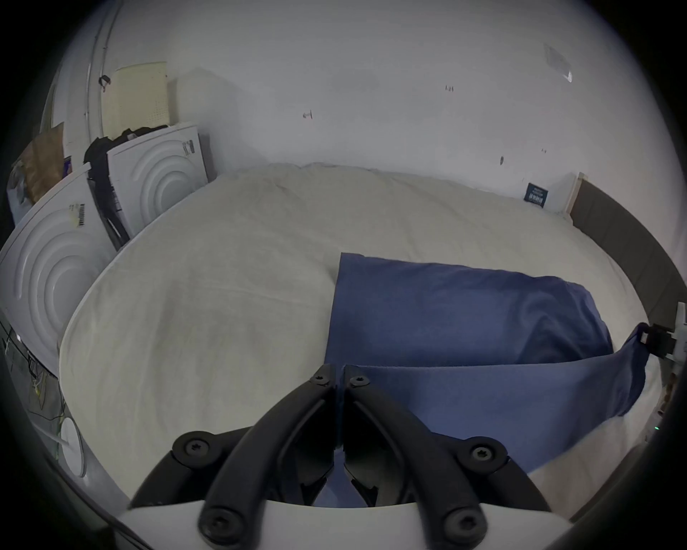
1. So which is further, the spot at x=364, y=133 or the spot at x=280, y=365?
The spot at x=364, y=133.
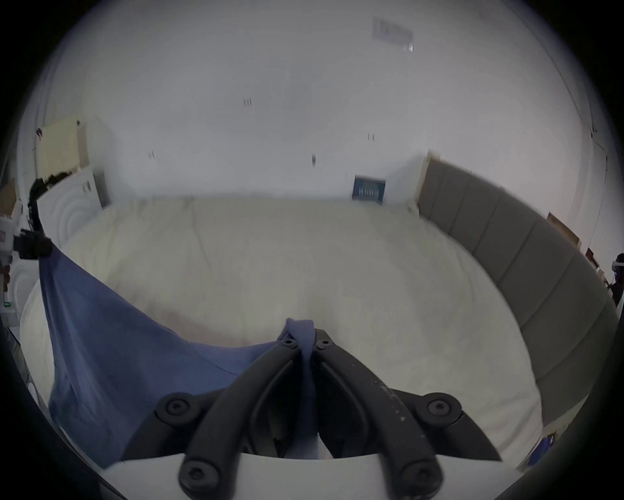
2. So which is further, the spot at x=459, y=165 or the spot at x=391, y=291?
The spot at x=459, y=165.
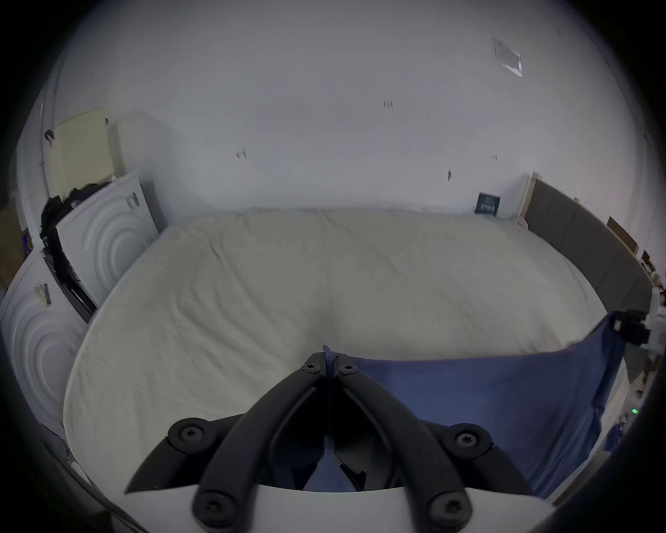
3. So which is further, the spot at x=260, y=296 or the spot at x=296, y=266?
The spot at x=296, y=266.
